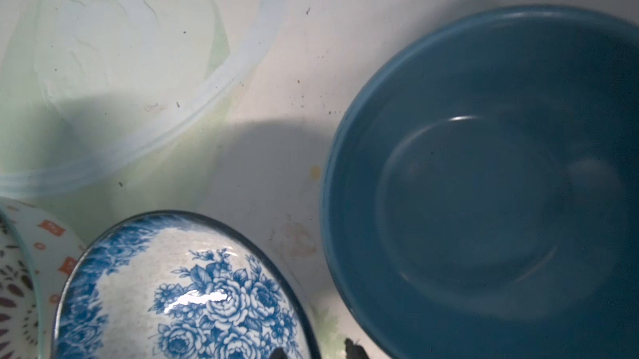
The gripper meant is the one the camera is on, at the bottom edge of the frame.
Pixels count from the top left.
- How far off is the plain blue bowl at (504,212) from the hand's fingertips? Measure in cm.
- 10.0 cm
- Is the blue-floral bowl at (178,308) still farther away than 4 cm along the line the tool tip is pointing?
- no
- Do I correct left or right to get aligned with the blue-floral bowl at (178,308)?
- left
